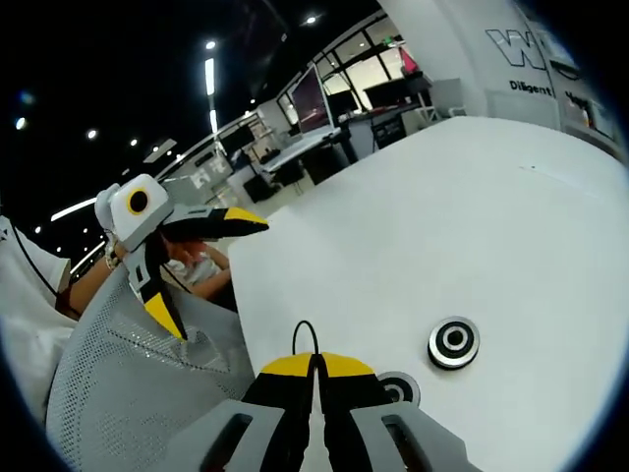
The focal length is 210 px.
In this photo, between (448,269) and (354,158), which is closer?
(448,269)

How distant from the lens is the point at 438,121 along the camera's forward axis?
1.555 metres

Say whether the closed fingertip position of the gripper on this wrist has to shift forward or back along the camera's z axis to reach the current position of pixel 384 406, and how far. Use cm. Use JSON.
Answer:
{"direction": "back", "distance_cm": 7.4}

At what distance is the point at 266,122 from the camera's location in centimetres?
375.7

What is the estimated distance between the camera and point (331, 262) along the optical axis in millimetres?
282

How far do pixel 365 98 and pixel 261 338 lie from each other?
11.621ft

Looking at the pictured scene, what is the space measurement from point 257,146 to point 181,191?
1915mm

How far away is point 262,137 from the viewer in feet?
10.555

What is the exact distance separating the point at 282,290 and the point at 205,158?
4.505m

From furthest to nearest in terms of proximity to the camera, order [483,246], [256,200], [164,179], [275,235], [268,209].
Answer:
[164,179], [256,200], [268,209], [275,235], [483,246]

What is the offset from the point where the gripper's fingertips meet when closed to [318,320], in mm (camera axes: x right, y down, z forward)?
(-2, 14, 91)

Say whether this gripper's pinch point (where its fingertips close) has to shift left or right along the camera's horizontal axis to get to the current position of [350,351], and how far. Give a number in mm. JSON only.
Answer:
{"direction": "right", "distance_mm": 27}

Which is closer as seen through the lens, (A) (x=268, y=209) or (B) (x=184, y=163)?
(A) (x=268, y=209)

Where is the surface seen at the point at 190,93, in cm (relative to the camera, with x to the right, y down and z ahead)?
(-198.3, -245.2, 208.7)

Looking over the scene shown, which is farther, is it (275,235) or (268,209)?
(268,209)

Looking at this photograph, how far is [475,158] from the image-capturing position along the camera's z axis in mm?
326

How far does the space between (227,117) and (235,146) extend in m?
1.799

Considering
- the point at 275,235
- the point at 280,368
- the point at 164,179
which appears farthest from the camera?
the point at 164,179

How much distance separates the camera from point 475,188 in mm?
259

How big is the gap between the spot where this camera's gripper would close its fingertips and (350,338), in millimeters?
67

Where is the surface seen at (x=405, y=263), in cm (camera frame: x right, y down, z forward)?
(10.1, 1.4, 22.3)

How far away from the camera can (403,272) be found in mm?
213

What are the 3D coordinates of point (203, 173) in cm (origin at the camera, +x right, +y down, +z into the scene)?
(-236.5, -161.1, 367.5)

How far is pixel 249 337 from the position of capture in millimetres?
236

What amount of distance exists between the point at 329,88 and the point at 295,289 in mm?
4071

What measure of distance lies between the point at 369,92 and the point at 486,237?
3149 millimetres

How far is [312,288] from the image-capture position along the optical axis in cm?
25.9
